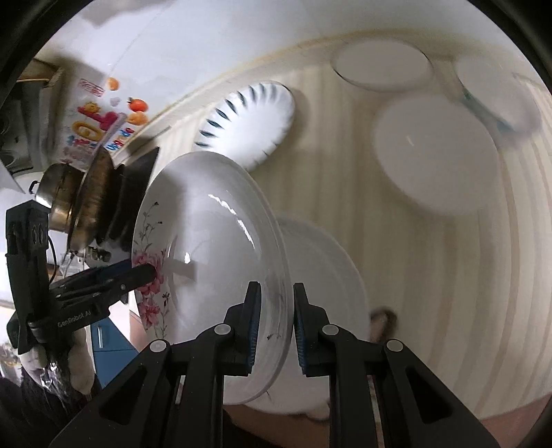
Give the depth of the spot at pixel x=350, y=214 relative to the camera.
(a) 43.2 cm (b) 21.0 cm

(b) 21.0 cm

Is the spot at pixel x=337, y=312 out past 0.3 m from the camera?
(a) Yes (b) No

(b) No

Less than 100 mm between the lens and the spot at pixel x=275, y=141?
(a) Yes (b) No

(b) No

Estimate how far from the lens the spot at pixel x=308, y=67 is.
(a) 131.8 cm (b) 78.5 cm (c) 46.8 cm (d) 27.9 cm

(d) 27.9 cm

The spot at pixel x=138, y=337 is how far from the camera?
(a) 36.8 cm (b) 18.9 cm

(a) 36.8 cm

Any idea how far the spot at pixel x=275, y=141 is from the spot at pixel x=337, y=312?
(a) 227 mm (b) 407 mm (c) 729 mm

(a) 227 mm

